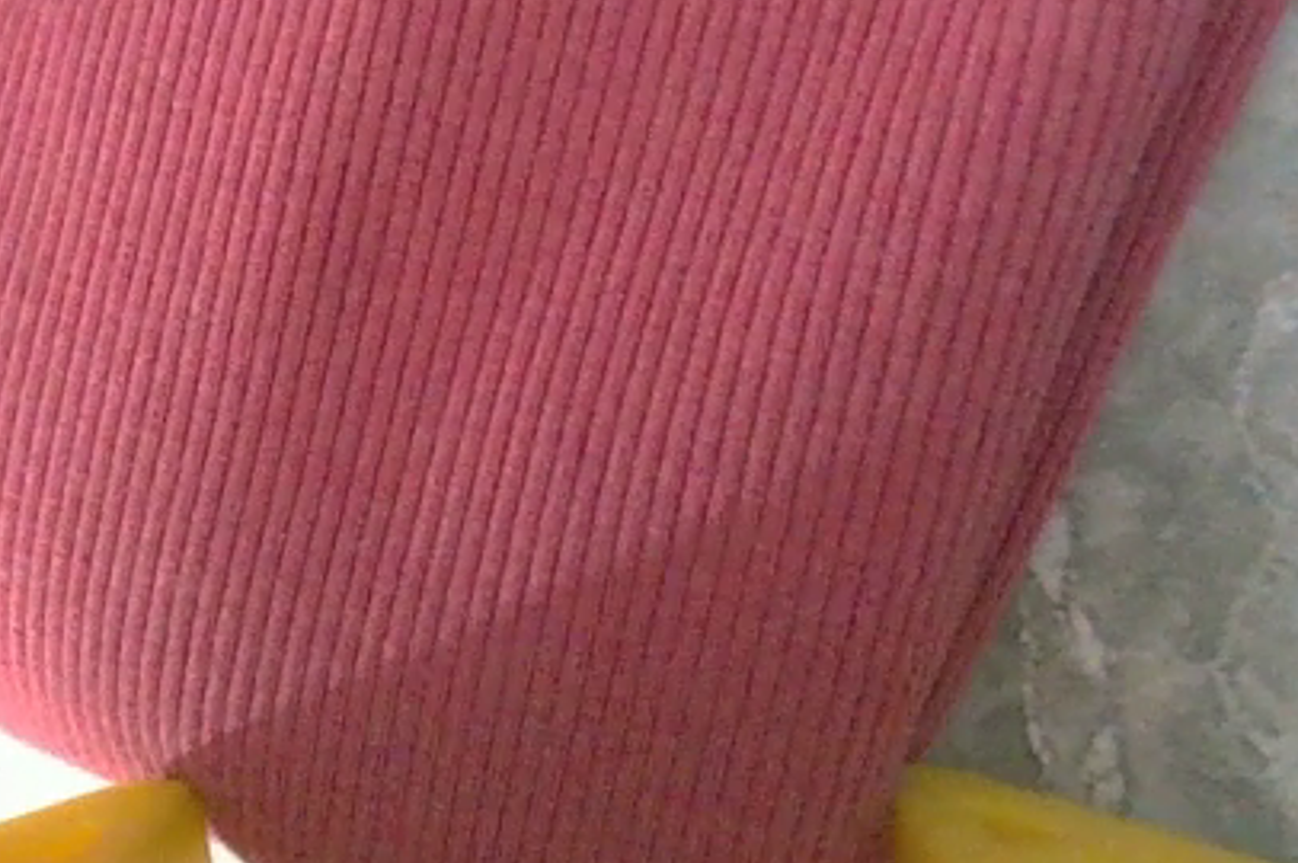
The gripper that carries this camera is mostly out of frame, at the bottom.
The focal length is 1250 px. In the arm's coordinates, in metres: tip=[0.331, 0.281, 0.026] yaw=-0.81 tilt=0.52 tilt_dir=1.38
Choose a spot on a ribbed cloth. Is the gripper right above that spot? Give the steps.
Ribbed cloth: pixel (388, 196)
Where the gripper would land: (530, 831)
Offset right in the picture ~ -0.005 m
Offset up in the picture ~ 0.047 m
Picture right, in the arm's axes = (cos(yaw), sin(yaw)) = (cos(-0.81), sin(-0.81)) = (0.689, -0.724)
Picture up, in the arm's axes = (-sin(yaw), cos(yaw)) = (0.724, 0.689)
Move = offset right * picture right + offset up * picture up = -0.005 * (0.689, -0.724) + 0.047 * (0.724, 0.689) = (0.031, 0.036) m
New position = tip + move = (0.331, 0.281) + (0.031, 0.036) = (0.362, 0.317) m
Distance to move = sqrt(0.031**2 + 0.036**2) = 0.048 m
Lined up (within 0.02 m)? 0.048 >= 0.02, so no
